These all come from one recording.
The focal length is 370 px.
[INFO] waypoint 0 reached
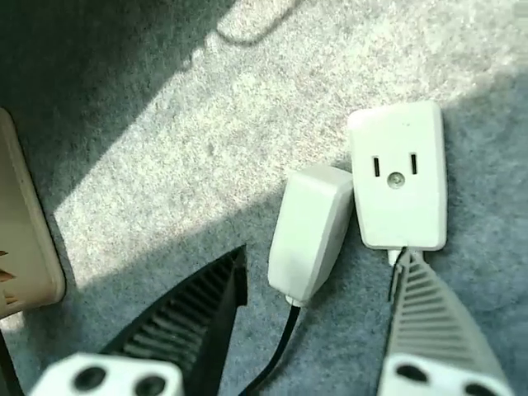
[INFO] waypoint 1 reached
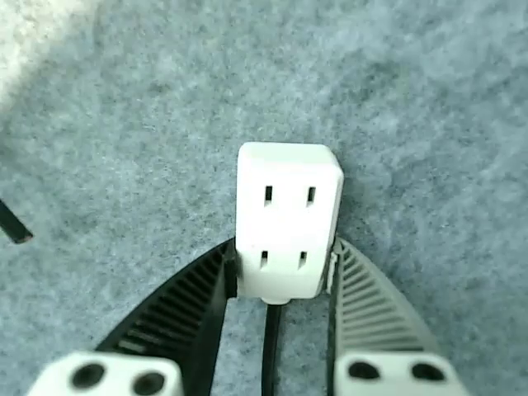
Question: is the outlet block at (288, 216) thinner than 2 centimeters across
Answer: No.

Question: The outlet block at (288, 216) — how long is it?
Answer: 5.4 centimeters.

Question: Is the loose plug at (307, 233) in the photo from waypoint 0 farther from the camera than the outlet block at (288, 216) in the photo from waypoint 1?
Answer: Yes.

